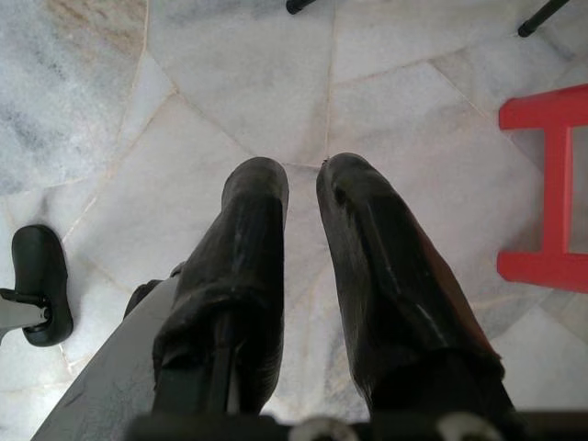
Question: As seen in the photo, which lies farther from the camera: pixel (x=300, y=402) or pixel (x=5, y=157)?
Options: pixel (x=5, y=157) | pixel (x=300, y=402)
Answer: pixel (x=300, y=402)

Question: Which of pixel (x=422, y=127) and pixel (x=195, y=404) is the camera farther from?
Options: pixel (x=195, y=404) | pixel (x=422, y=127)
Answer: pixel (x=422, y=127)

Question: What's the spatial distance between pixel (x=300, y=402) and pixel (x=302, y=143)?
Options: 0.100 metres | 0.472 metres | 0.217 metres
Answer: 0.472 metres

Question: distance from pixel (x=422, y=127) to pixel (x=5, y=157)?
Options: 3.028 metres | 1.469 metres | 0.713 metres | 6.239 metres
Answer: 0.713 metres

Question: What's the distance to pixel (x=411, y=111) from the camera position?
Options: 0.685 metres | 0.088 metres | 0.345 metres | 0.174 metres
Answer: 0.685 metres

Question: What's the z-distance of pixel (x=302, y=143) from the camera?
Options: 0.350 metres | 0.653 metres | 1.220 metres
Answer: 0.653 metres

